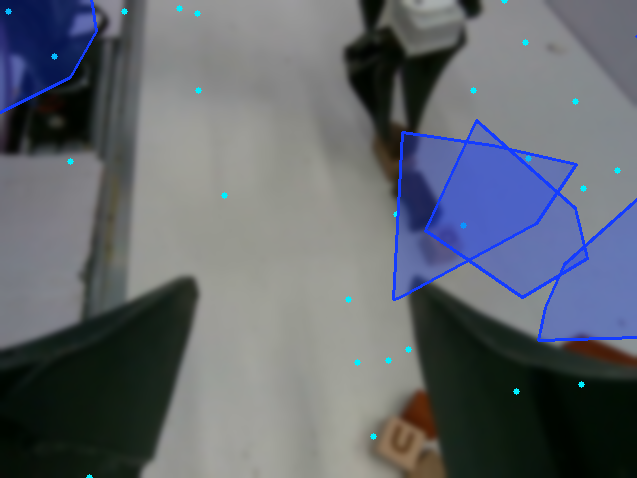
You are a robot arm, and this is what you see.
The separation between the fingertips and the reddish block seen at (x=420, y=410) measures 21.6 cm.
